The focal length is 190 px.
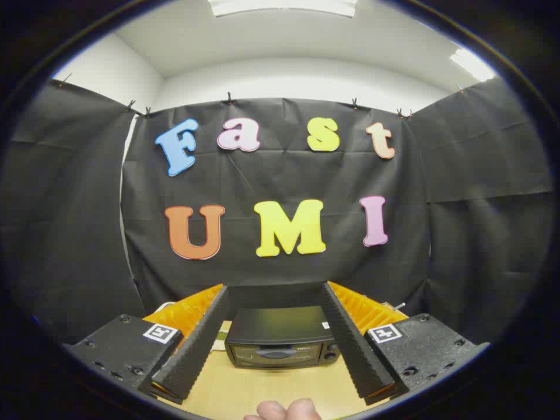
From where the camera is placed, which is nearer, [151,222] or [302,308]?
[302,308]

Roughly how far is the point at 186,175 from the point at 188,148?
0.579 ft

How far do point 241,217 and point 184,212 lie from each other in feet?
0.956

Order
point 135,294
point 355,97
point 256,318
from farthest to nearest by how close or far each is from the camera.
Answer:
point 355,97 > point 135,294 > point 256,318

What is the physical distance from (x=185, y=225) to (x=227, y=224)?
0.704ft

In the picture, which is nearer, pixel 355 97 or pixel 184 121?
pixel 184 121

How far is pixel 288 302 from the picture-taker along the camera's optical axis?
850mm

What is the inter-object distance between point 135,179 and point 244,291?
88.5 cm

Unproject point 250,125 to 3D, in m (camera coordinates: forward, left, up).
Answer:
(0.933, 0.161, 0.540)

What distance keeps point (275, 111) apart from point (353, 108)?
1.866 feet

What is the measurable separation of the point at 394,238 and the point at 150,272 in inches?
54.42

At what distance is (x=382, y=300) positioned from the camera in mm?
900

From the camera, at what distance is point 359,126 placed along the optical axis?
103.3 cm

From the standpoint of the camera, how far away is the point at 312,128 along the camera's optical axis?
3.226 ft

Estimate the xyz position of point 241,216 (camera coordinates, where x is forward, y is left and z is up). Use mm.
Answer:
(895, 184, -34)

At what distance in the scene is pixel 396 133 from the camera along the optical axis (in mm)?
1026

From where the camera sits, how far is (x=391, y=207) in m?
0.966

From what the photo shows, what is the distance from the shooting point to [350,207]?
0.962m

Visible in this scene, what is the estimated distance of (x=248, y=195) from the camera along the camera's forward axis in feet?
2.983

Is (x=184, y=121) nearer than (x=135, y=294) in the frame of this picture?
No

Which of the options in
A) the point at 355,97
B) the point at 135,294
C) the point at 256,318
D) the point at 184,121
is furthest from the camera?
the point at 355,97

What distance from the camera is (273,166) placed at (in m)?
0.934

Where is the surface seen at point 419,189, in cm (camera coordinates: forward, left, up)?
(97.5, -92.0, 16.1)
